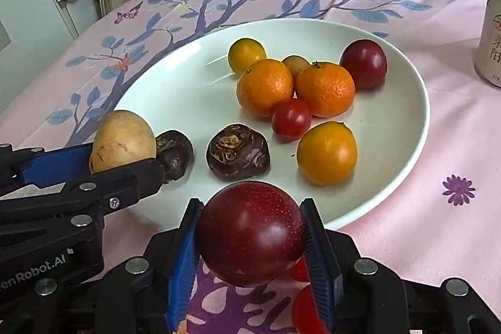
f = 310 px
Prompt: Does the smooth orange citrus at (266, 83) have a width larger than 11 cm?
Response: nope

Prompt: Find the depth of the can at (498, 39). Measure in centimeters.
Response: 21.2 cm

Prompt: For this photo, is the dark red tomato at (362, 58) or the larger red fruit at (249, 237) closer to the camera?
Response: the larger red fruit

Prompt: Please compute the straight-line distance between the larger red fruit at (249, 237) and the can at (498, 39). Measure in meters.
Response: 0.278 m

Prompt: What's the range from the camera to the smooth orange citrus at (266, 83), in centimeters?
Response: 22.9 cm

